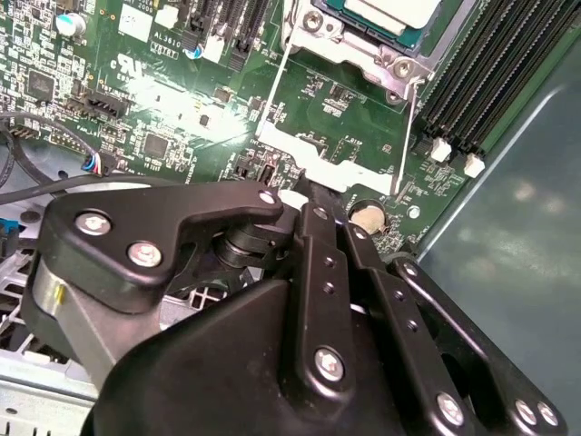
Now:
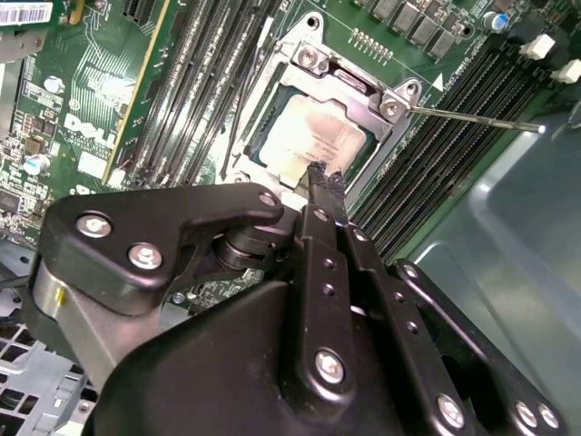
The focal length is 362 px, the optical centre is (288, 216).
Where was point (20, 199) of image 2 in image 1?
[54, 81]
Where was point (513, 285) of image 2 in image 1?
out of view
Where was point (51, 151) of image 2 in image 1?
[86, 7]
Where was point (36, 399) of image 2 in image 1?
hidden
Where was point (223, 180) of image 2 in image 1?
[292, 26]
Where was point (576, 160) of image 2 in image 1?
out of view
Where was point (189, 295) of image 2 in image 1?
hidden
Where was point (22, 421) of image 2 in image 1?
hidden
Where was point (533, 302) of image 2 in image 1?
out of view
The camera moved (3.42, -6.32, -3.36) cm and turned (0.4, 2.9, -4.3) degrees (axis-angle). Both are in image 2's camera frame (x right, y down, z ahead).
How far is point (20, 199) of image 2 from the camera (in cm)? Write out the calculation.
Same point in image 1: (54, 81)
Lens distortion: small
Corrected for the turn = (54, 81) rotated by (-0.4, -2.9, 4.3) degrees = (39, 61)
Disparity in y = 61 − 199 = -138 px
Pixels from centre = 61 − 216 = -155 px
Depth = (focal length × move down − pixels from centre × move ahead) ÷ disparity = (362 × (-6.32) − (-155) × (-3.36)) ÷ (-138) = (-2287.84 − 520.8) ÷ (-138) = -2808.64 ÷ (-138) = 20.4 cm
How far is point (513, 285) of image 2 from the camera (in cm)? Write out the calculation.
Same point in image 1: out of view, so can't triangulate
Estimated depth ≈ 15.4 cm
